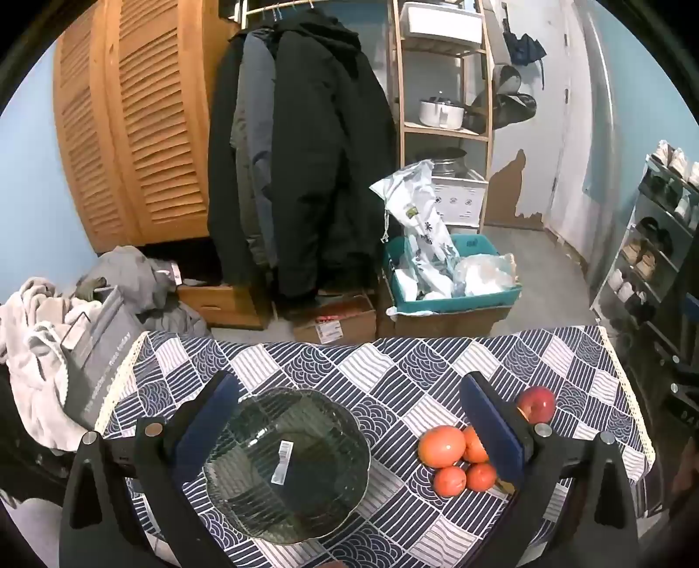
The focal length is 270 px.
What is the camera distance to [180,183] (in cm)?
61.7

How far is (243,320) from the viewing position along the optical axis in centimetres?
95.7

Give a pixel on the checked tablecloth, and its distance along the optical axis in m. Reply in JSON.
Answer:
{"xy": [393, 372], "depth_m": 0.433}

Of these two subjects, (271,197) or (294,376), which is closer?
(294,376)

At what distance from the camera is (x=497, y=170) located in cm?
139.3

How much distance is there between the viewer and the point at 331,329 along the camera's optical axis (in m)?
0.834

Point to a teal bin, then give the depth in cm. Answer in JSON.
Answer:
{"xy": [455, 302], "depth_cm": 61.0}

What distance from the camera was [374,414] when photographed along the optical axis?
37.9cm

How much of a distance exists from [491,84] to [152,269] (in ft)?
4.051

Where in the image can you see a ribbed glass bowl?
(286, 465)

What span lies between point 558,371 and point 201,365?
72.6 centimetres

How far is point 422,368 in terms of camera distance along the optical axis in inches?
17.51

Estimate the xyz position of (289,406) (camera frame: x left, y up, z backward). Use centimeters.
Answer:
(9.7, -18.5, -41.2)

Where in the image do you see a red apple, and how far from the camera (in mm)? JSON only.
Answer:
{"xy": [536, 403], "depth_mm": 326}

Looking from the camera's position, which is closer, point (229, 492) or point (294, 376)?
point (229, 492)

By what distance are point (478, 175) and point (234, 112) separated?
29.72 inches

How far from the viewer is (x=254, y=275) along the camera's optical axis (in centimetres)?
71.2

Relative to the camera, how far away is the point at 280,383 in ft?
1.453

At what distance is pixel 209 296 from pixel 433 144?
1.037 m

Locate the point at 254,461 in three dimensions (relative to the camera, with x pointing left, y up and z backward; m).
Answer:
(0.145, -0.259, -0.341)
